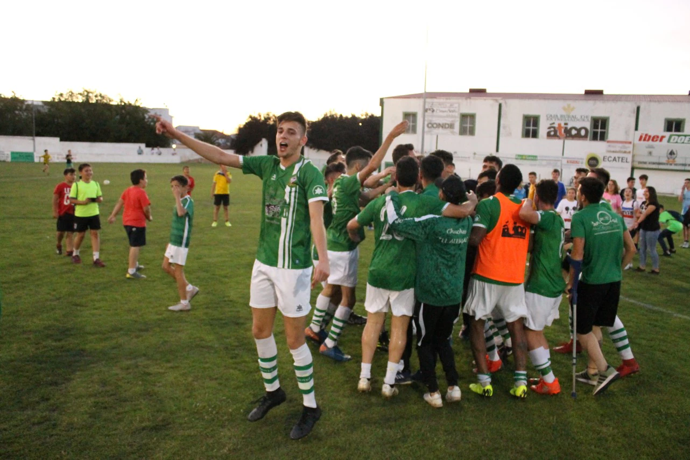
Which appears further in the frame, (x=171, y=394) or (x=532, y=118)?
(x=532, y=118)

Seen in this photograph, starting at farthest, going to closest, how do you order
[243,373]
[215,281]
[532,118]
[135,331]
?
[532,118]
[215,281]
[135,331]
[243,373]

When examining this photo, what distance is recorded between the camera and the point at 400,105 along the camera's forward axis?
148 feet

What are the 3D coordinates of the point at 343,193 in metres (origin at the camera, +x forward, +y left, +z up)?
(5.89, 0.02, 0.43)

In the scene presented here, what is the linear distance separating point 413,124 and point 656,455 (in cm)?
4239

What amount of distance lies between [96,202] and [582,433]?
9.66 metres

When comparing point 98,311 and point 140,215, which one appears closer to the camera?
point 98,311

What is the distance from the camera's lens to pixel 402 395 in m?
4.92

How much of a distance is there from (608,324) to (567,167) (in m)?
38.0

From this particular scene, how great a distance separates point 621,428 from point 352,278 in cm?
307

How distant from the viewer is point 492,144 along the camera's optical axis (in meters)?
41.7

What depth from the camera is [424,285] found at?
183 inches

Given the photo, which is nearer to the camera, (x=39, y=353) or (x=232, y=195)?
(x=39, y=353)

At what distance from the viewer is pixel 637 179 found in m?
39.9

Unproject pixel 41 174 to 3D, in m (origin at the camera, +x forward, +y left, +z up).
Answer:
(33.09, 20.36, 3.70)

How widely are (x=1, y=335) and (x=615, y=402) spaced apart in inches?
272

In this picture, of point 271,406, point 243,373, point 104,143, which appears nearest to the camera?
point 271,406

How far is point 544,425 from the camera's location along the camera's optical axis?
14.3 ft

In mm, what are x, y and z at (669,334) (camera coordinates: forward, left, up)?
(6949, -4570, -1473)

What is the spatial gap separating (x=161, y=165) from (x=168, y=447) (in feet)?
188

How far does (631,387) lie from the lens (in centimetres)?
523

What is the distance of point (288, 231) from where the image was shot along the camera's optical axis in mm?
4086

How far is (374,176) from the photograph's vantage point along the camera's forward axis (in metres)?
5.78
